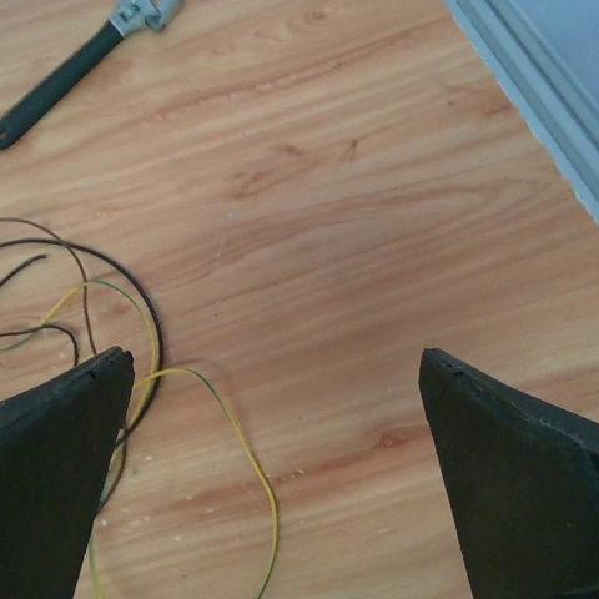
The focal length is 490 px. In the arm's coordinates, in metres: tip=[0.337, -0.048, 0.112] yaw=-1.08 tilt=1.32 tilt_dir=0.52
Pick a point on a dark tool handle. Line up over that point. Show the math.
Dark tool handle: at (63, 80)
Going straight down, the gripper lands at: (291, 423)
Offset right in the picture ~ -0.161 m
Offset up in the picture ~ 0.247 m
Picture right, in the arm's axes = (cos(yaw), sin(yaw)) = (cos(-1.08), sin(-1.08)) = (0.471, -0.882)
Picture up, in the arm's axes = (-sin(yaw), cos(yaw)) = (0.882, 0.471)
Move = offset right * picture right + offset up * picture up = -0.161 * (0.471, -0.882) + 0.247 * (0.882, 0.471) = (0.142, 0.258) m
Goal = tip + move = (0.337, -0.048) + (0.142, 0.258) = (0.479, 0.210) m
Length of the move = sqrt(0.142**2 + 0.258**2) = 0.294 m
Already lined up (within 0.02 m)? 0.294 >= 0.02, so no
